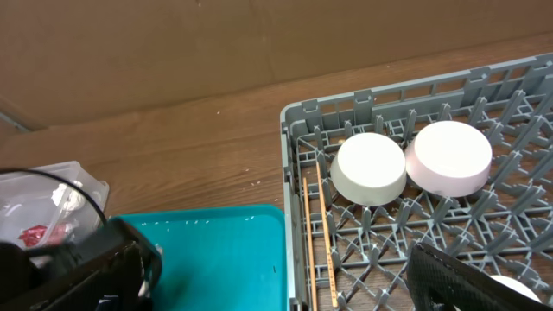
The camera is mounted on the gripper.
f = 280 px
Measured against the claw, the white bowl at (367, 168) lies right.
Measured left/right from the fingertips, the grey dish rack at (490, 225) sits 30.9 centimeters right.
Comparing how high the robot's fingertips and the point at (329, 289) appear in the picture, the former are higher.
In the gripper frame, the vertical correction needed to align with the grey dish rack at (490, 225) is 18.8 centimeters down.
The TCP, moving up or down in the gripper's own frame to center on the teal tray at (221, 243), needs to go 28.6 centimeters down.
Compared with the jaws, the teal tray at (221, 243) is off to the left.
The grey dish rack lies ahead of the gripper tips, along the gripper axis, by 25.0 centimeters.
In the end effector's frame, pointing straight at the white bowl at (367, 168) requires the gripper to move down.
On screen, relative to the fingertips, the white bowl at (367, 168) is higher.
